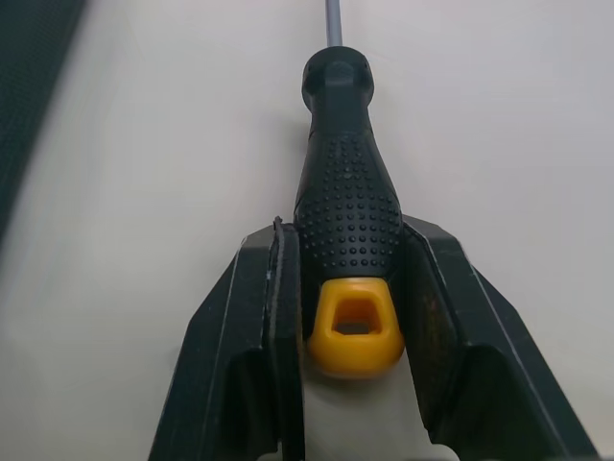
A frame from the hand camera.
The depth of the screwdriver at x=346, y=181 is 0.083 metres.
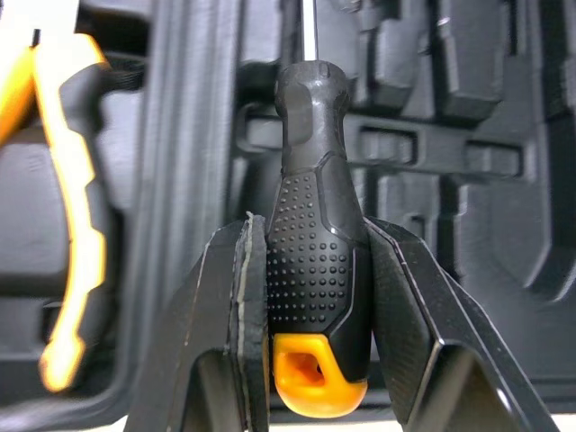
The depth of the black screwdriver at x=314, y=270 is 0.077 metres.
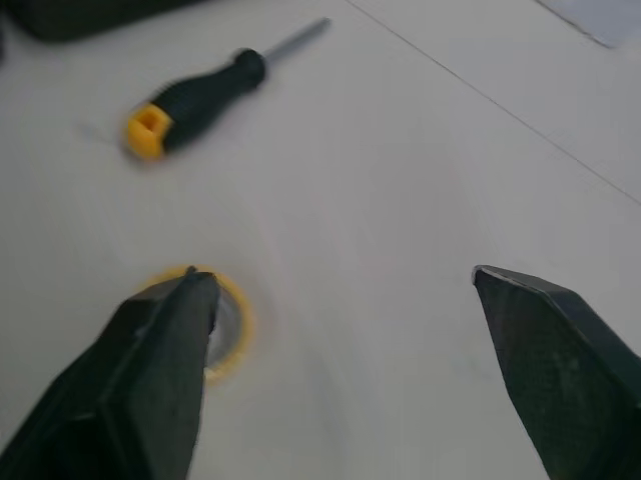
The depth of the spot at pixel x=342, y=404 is 0.165 metres.
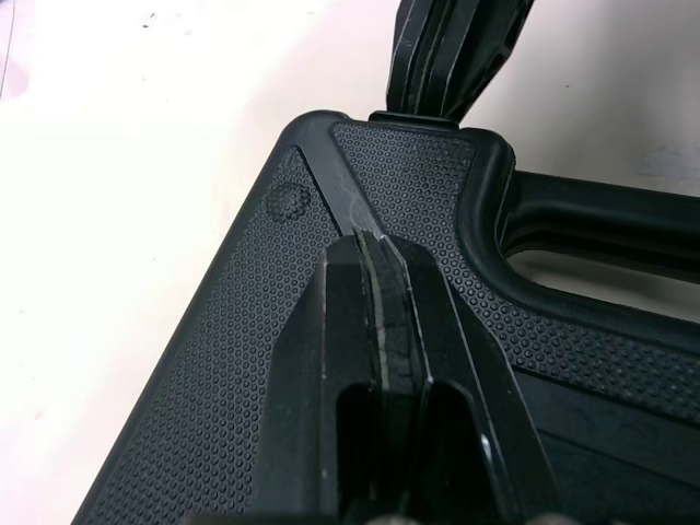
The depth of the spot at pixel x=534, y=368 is 0.084 metres.
